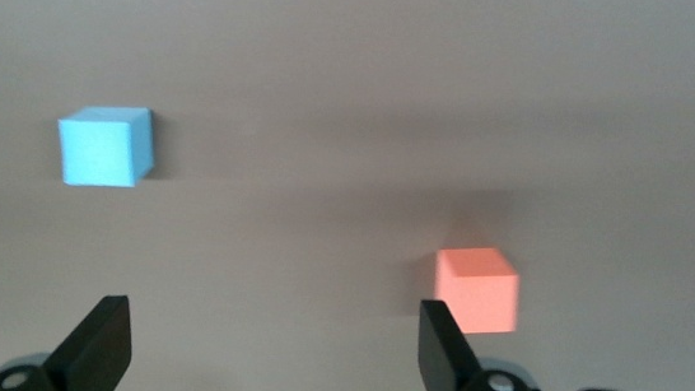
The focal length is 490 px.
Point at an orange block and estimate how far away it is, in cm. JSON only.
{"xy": [476, 289], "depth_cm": 47.7}
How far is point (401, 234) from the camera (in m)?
0.524
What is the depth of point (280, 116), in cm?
49.0
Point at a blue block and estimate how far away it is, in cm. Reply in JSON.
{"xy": [105, 147], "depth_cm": 43.2}
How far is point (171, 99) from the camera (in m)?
0.484
